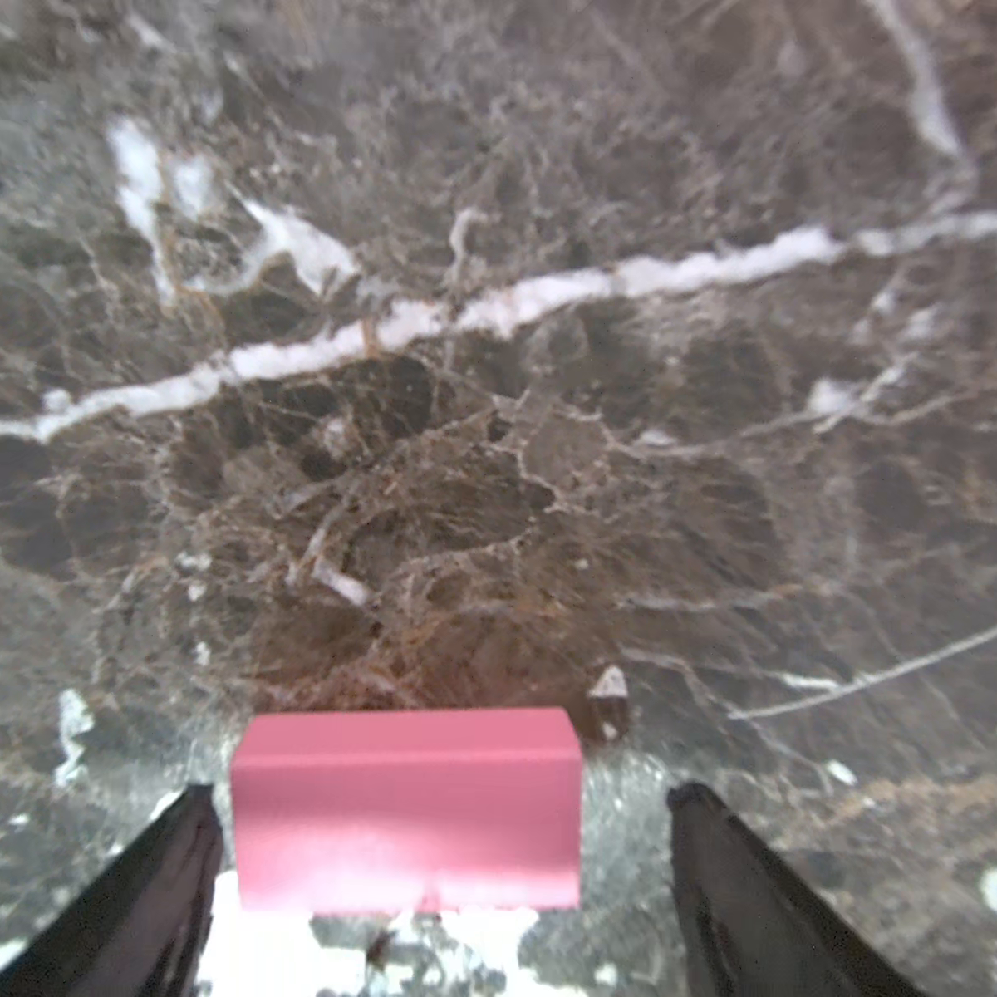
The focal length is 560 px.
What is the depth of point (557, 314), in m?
0.10
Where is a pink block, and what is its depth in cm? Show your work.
Location: (390, 812)
Endpoints: (233, 815), (580, 808)
Apparent size = √((580 − 233)² + (815 − 808)²) = 347 px
Physical size ≈ 5.9 cm
Distance = focal length × physical size ÷ apparent size = 560 × 5.9 ÷ 347 = 9.5 cm
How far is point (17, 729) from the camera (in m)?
0.11
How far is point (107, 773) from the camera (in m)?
0.11
